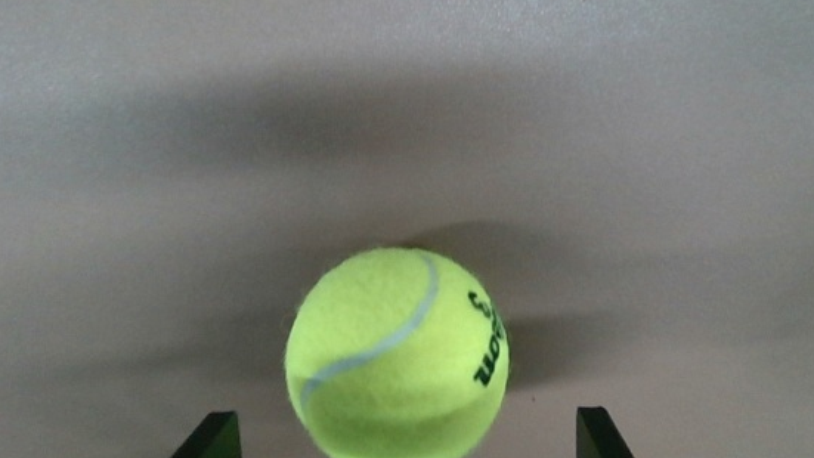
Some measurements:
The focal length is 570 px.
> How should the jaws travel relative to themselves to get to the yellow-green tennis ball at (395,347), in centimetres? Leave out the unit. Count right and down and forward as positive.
-0.2, -2.9, -1.9
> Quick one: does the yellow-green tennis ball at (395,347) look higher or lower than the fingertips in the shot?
higher
